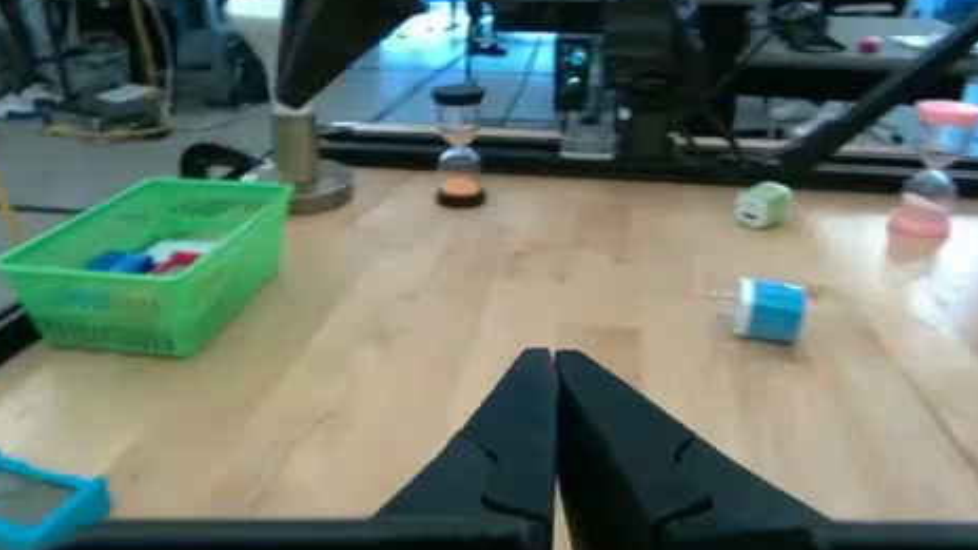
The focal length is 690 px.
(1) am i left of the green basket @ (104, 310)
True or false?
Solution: False.
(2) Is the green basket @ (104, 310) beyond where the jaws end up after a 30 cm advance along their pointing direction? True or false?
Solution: False.
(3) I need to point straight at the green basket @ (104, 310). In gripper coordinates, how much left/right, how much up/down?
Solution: 21.2 cm to the left and 9.5 cm down.
